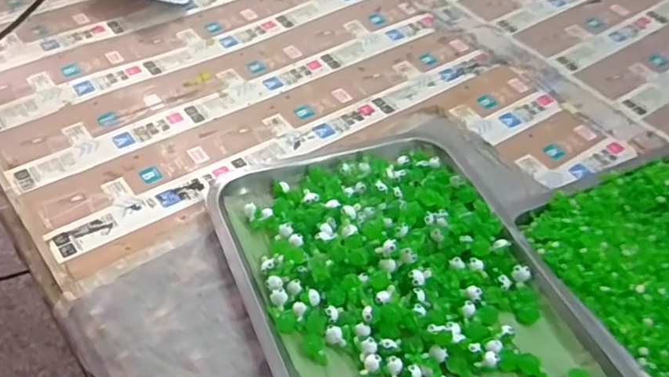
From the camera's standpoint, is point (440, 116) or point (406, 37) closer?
point (440, 116)

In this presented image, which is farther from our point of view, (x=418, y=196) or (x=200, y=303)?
(x=418, y=196)

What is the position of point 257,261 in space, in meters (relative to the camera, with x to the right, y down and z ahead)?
(-0.069, 0.065, 0.525)

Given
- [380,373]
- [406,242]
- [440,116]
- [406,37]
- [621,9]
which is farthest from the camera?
[621,9]

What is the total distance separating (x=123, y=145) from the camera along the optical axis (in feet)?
1.973

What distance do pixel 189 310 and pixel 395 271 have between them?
0.583 ft

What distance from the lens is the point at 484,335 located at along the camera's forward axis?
502mm

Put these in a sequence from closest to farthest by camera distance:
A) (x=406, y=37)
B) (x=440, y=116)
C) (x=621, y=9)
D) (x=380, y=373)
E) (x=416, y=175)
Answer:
(x=380, y=373) → (x=416, y=175) → (x=440, y=116) → (x=406, y=37) → (x=621, y=9)

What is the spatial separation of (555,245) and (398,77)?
28.3 cm

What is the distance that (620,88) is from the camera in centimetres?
77.3

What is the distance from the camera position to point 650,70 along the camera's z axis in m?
0.828

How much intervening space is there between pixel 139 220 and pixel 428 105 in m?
0.351

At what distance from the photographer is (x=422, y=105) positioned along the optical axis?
70.3 cm

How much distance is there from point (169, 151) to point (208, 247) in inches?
5.17

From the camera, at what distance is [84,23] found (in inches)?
28.71

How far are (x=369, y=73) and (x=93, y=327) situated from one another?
442 millimetres

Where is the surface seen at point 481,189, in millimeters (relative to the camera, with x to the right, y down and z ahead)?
(134, 4, 596)

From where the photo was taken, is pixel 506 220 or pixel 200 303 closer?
pixel 200 303

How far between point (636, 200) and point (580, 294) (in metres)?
0.140

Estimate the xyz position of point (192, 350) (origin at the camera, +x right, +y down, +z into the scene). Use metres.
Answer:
(-0.112, 0.128, 0.457)

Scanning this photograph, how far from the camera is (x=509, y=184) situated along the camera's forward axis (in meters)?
0.639

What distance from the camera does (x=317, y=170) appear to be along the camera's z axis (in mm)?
601

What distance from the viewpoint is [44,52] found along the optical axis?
68.0 centimetres
